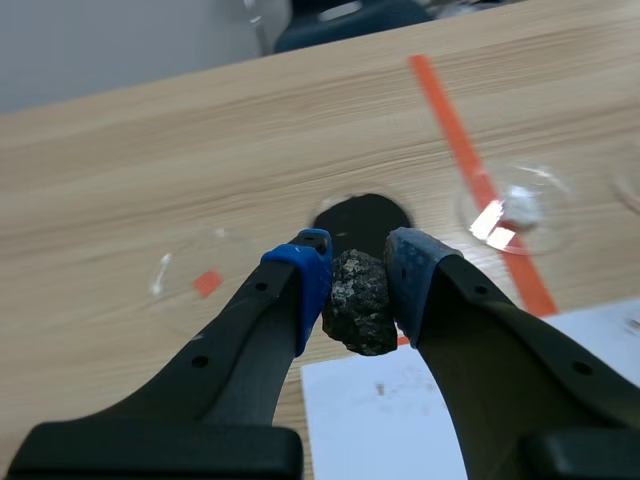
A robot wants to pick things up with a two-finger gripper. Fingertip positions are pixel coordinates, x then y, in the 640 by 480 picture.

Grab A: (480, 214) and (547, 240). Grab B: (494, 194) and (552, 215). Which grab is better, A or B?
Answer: B

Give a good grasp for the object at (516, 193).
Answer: [[488, 199], [554, 224]]

